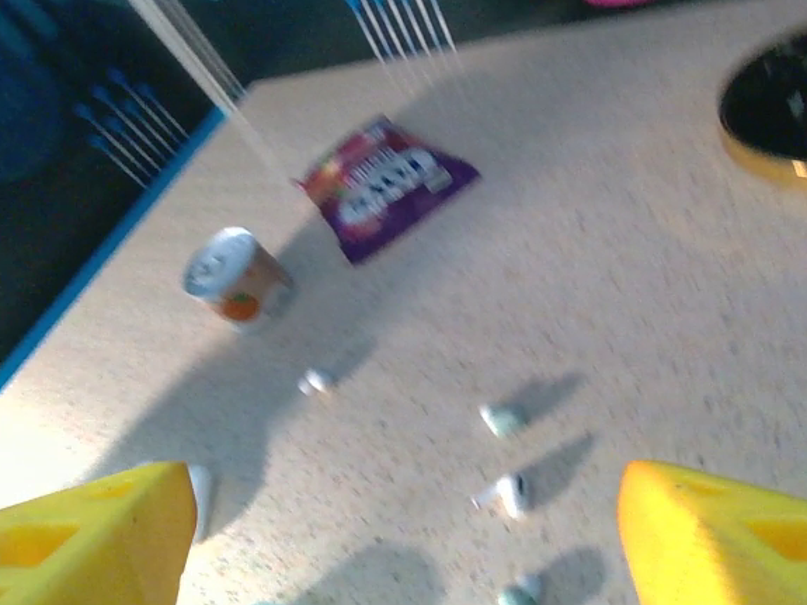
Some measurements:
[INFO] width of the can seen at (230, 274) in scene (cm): 6.5
